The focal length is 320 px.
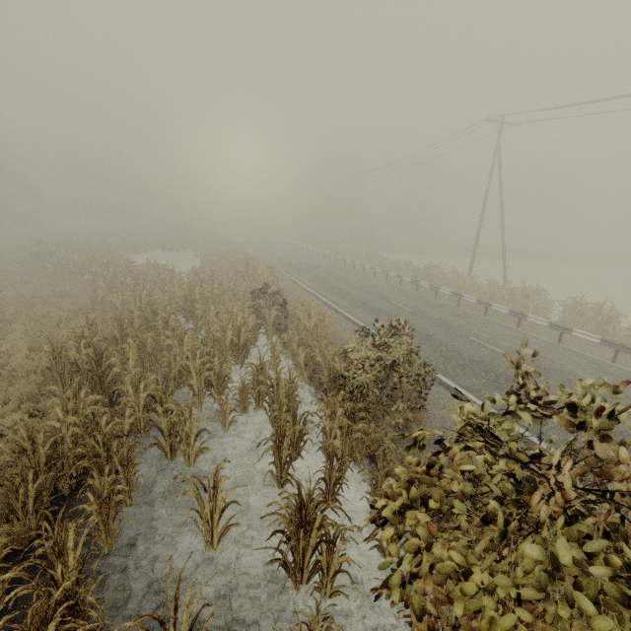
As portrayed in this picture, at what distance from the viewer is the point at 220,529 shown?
5.57m

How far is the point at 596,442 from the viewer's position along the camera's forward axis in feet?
8.54

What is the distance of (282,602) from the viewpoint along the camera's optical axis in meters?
4.59

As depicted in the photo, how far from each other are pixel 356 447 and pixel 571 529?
4.46 m

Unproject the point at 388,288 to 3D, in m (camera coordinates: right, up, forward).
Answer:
(5.27, 1.95, 22.64)

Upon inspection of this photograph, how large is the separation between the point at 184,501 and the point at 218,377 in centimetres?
337

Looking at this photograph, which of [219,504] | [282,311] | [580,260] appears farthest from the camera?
[580,260]

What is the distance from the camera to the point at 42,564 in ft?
11.0

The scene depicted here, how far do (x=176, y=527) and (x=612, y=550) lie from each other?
5.97 m

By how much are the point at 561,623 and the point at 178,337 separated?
9.33 meters

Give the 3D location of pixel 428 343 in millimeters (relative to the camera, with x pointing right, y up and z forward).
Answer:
(4596, -1144, 12844)

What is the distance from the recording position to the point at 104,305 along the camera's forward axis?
15.0m

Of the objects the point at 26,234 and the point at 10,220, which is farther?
the point at 26,234

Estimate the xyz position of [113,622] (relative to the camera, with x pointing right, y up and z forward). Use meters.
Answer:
(-2.70, -4.11, 4.23)

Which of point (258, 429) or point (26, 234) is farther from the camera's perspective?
point (26, 234)

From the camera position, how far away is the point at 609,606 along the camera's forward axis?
85.2 inches

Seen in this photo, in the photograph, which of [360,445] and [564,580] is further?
[360,445]

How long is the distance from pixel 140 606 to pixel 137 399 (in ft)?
12.8

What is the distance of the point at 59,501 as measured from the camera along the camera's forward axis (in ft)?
19.0

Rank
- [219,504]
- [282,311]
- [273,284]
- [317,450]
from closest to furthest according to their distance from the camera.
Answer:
[219,504], [317,450], [282,311], [273,284]

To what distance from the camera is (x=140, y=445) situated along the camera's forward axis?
735 cm

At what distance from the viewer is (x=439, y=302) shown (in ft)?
64.6
